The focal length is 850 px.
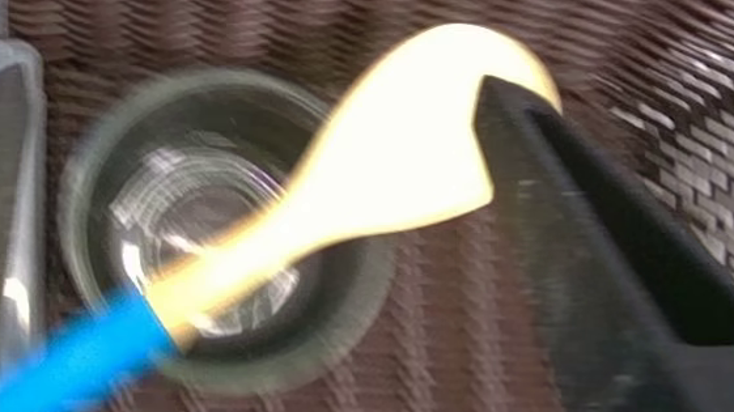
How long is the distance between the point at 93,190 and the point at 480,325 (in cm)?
12.8

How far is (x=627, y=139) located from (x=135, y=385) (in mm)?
175

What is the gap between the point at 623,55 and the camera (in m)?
0.28

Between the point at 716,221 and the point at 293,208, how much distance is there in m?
0.14

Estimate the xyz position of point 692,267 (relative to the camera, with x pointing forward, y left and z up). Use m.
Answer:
(0.103, -0.035, -0.006)

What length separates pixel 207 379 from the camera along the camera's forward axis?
227mm

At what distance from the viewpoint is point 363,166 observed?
0.20m

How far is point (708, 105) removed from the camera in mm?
272

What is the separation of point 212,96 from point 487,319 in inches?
4.45

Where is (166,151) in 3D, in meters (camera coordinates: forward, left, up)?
(0.228, 0.055, 0.015)

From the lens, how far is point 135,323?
7.12 inches

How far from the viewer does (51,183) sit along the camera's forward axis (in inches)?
9.67

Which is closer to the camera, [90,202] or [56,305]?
[90,202]

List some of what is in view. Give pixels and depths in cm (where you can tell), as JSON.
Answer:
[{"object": "clear glass cup", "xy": [132, 170]}, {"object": "spoon", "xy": [380, 170], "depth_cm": 20.0}]

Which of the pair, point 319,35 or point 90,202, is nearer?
point 90,202

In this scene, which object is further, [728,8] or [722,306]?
[728,8]

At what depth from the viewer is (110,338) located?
179mm

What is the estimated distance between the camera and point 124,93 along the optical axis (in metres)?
0.26
